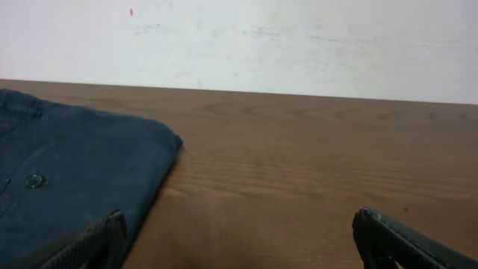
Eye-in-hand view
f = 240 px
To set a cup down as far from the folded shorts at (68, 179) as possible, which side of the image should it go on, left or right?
Right.
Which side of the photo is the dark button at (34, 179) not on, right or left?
Right.
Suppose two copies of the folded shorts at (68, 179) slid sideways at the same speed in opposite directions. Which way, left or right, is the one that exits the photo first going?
Left.
